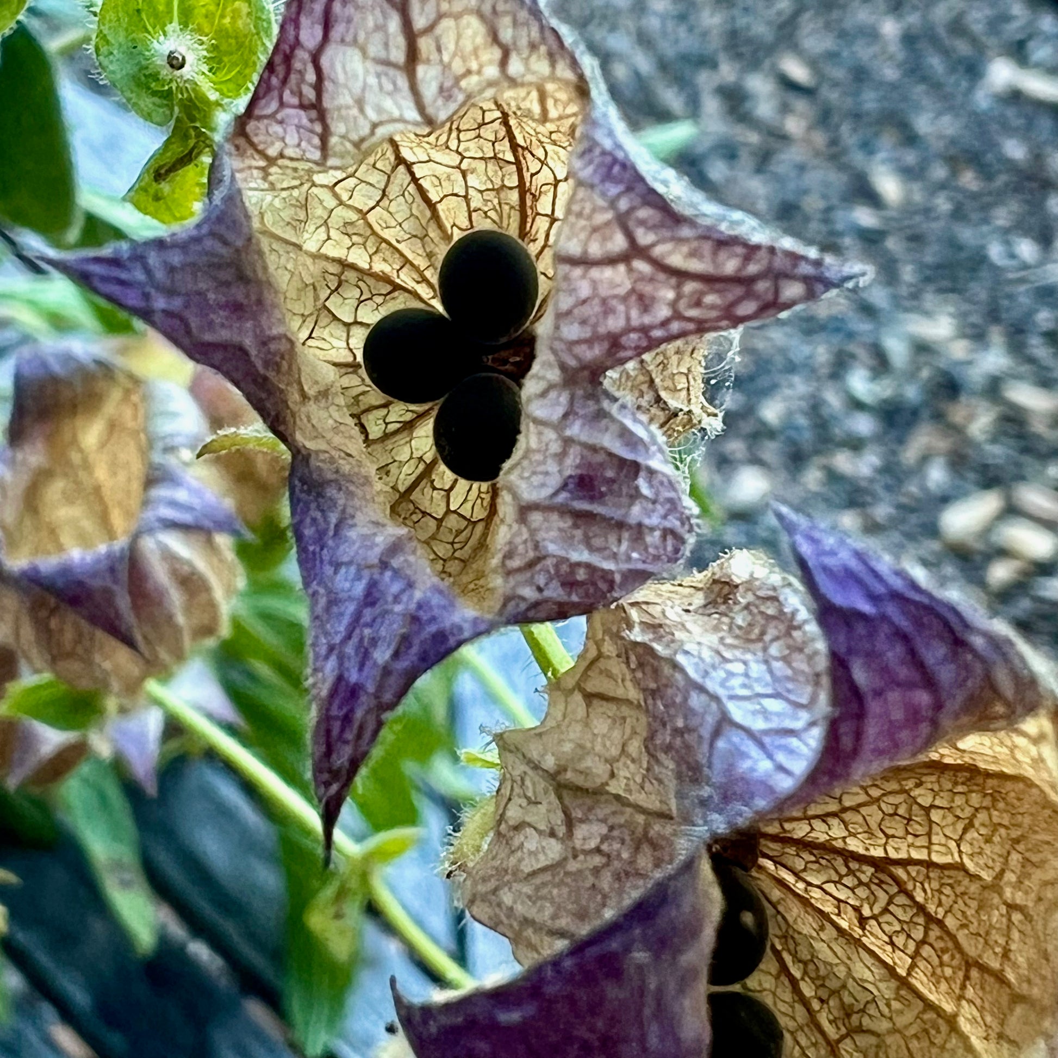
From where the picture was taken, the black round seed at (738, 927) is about 7 cm away.
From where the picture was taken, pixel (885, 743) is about 6 cm away.
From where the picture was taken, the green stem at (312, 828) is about 9 cm away.
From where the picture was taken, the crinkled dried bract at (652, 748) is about 6 cm away.
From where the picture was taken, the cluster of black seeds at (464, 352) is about 7 cm away.
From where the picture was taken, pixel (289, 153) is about 6 cm away.
